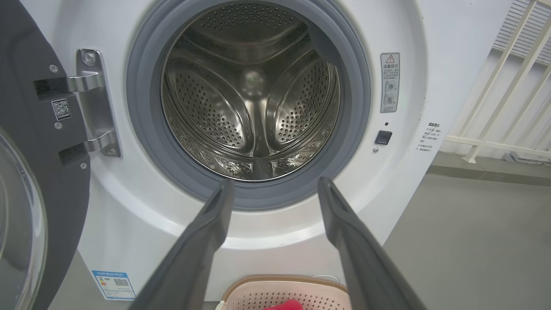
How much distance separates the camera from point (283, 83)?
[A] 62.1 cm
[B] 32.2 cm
A

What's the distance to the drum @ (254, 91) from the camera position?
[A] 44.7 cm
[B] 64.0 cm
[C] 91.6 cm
B

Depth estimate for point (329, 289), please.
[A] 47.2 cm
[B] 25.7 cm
A

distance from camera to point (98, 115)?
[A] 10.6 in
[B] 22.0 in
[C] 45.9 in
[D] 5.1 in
A

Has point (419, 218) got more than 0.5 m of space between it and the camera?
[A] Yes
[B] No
A

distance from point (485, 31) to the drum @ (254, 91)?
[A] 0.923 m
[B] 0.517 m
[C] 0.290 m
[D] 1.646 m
B

